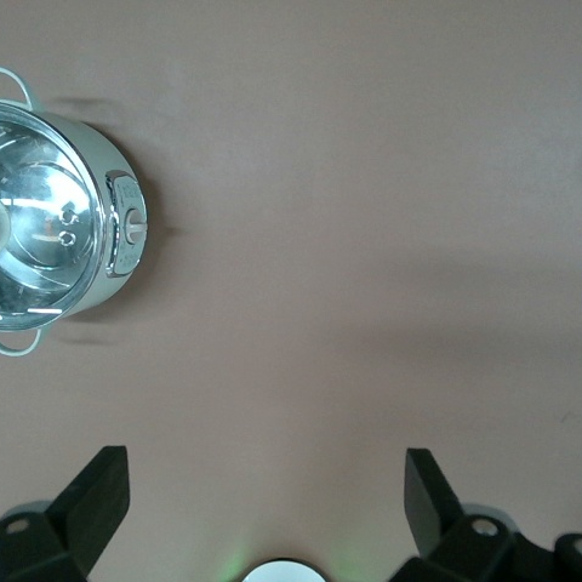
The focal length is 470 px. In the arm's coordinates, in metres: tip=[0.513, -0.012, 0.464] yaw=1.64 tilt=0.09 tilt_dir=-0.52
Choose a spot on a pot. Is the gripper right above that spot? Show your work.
Pot: pixel (7, 230)
Where the gripper would land: (306, 285)
Offset right in the picture ≈ -0.292 m
Offset up in the picture ≈ 0.081 m
Picture right, in the arm's axes = (cos(yaw), sin(yaw)) = (cos(1.64), sin(1.64)) = (-0.069, 0.998)
Picture up, in the arm's axes = (-sin(yaw), cos(yaw)) = (-0.998, -0.069)
Move = offset right × picture right + offset up × picture up = -0.292 × (-0.069, 0.998) + 0.081 × (-0.998, -0.069) = (-0.061, -0.297) m
Goal = tip + move = (0.513, -0.012) + (-0.061, -0.297) = (0.452, -0.309) m
Distance to move = √((-0.061)² + (-0.297)²) = 0.303 m
Lined up (within 0.02 m)? 0.303 ≥ 0.02, so no
